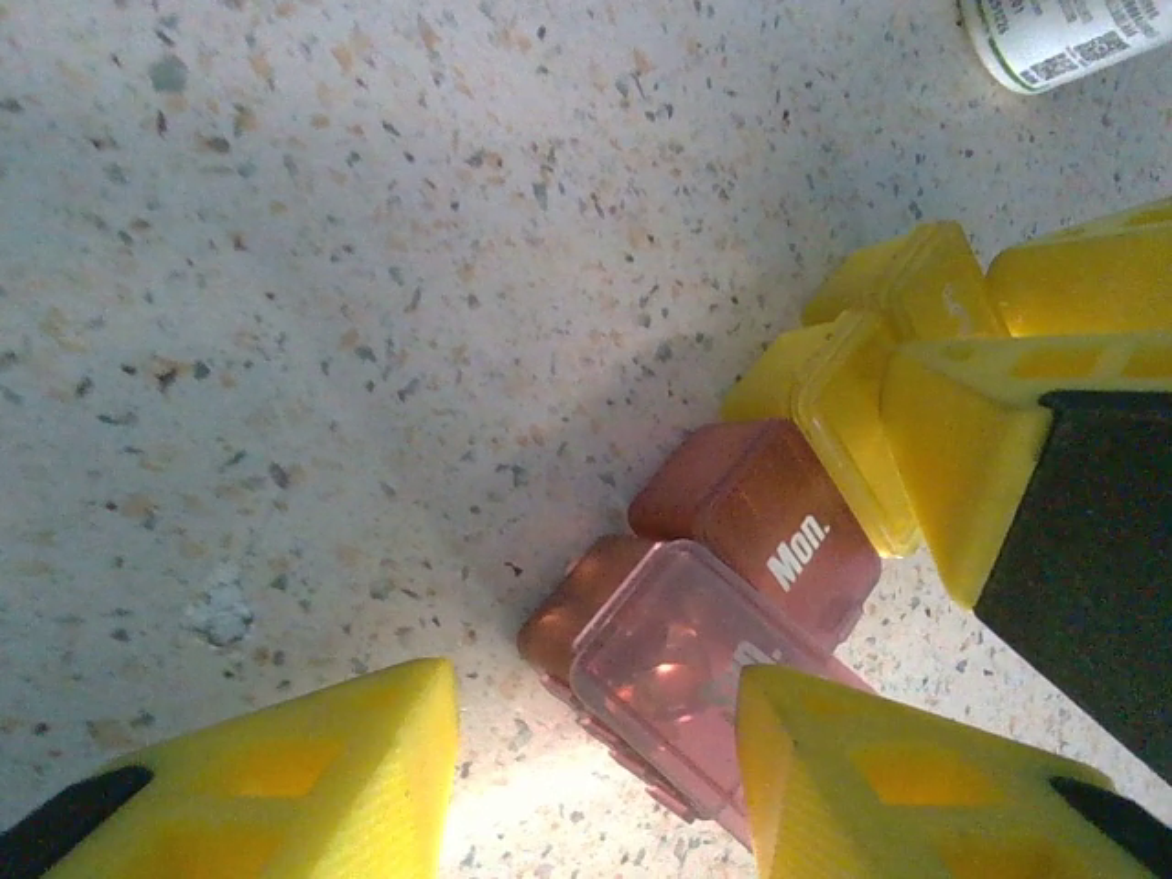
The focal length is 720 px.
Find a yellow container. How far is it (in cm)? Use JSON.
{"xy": [922, 279], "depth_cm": 13.1}
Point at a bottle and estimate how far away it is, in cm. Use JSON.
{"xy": [1035, 44], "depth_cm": 17.0}
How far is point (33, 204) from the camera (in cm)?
8.5
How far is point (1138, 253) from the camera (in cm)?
13.2
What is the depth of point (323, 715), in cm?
7.4
